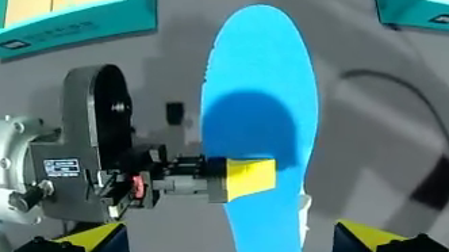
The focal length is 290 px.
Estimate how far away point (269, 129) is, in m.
0.206
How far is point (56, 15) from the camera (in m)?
0.320
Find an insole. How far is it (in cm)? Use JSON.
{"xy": [258, 95], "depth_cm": 20.6}
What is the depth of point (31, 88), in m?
0.469
